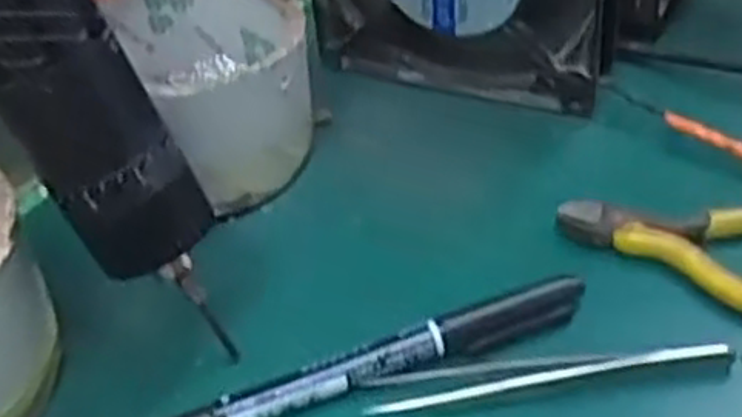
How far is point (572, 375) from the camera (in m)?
0.29
